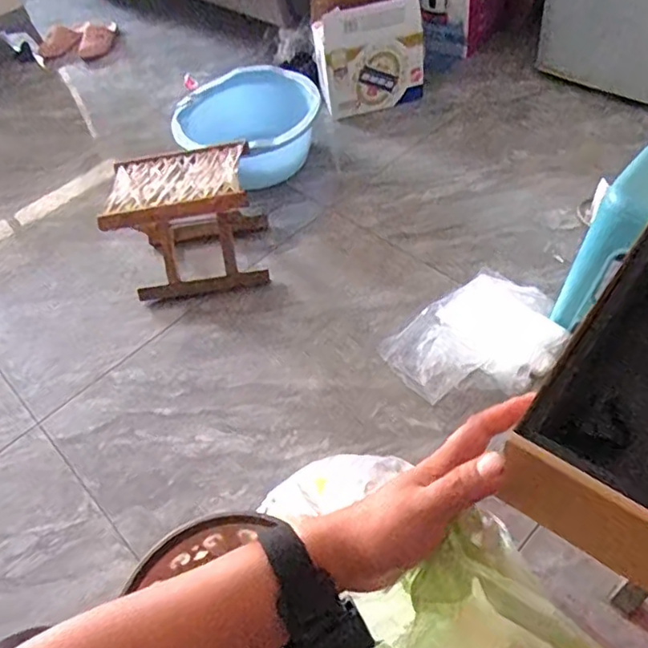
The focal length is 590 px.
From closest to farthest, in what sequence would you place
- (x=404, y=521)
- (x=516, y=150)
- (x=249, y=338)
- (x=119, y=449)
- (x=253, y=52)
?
1. (x=404, y=521)
2. (x=119, y=449)
3. (x=249, y=338)
4. (x=516, y=150)
5. (x=253, y=52)

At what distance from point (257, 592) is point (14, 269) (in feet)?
4.313

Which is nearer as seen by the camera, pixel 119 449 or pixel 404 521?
pixel 404 521

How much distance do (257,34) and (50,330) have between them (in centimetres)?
117.7

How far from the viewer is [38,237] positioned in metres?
1.487

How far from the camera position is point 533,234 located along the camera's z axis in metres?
1.267

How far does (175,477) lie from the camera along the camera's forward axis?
3.339 feet

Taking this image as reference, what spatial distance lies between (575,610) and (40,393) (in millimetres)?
996

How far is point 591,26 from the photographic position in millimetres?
1492

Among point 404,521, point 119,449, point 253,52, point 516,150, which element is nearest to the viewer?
point 404,521

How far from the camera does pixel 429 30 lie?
5.624 feet

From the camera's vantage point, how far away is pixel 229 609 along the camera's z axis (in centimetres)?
33.3

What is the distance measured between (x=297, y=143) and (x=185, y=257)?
37.9 centimetres

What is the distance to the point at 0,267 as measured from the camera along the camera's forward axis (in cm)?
143.4

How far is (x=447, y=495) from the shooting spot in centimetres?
32.9

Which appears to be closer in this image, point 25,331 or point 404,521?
point 404,521

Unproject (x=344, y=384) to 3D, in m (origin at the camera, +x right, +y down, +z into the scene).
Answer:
(0.038, 0.112, 1.088)

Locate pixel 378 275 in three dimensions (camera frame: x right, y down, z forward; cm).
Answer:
(11.6, -10.3, 124.4)

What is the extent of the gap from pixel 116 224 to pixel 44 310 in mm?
321

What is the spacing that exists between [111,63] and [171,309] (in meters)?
1.252

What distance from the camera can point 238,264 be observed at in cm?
133.8

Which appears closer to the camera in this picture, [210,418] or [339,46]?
[210,418]

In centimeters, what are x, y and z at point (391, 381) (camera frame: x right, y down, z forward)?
(12.4, 10.5, 107.3)
